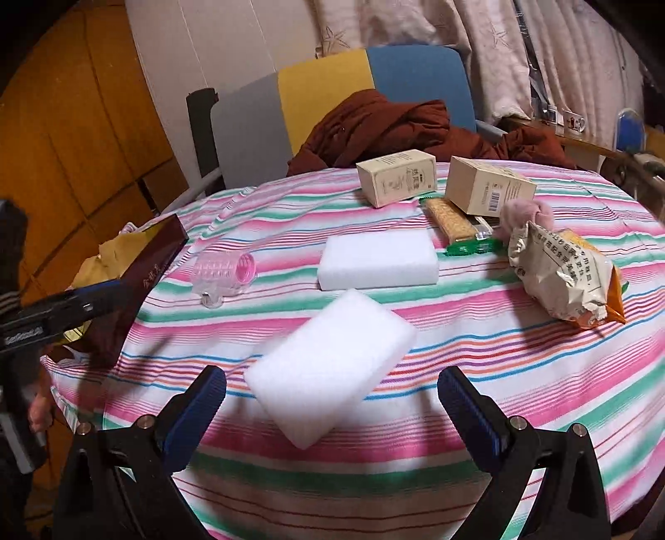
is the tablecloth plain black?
no, it's covered in colourful stripes.

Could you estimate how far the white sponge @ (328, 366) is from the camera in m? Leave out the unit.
0.136

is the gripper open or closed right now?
it's open, with its two fingers spread apart.

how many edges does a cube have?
twelve edges

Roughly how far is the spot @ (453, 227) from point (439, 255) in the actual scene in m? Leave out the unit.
0.032

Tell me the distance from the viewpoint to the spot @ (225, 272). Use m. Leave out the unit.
0.227

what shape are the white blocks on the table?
they're rectangular with slightly rounded corners.

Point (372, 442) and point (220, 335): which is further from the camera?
point (220, 335)

